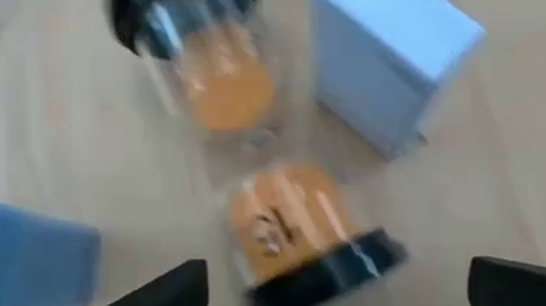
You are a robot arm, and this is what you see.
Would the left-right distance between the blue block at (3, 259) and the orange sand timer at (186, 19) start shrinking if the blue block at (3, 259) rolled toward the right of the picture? yes
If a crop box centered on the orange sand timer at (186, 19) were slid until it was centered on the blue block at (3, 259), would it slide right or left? left
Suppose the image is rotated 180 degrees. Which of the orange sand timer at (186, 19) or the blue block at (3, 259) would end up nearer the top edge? the blue block
